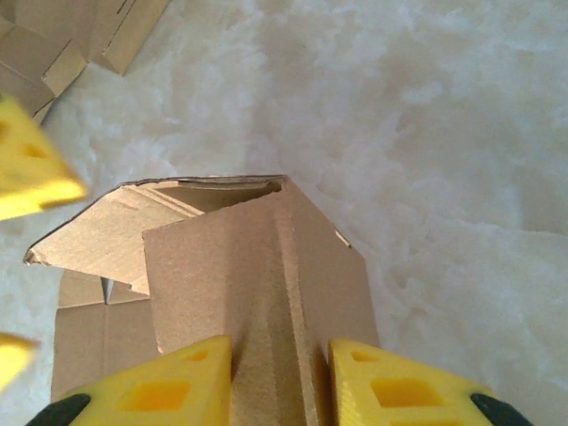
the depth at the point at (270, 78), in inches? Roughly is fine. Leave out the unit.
11
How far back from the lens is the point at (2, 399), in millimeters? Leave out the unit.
297
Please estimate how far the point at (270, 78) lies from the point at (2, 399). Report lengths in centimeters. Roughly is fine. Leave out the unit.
34
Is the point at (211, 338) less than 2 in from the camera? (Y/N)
N
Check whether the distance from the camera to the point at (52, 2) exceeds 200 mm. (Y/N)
Y
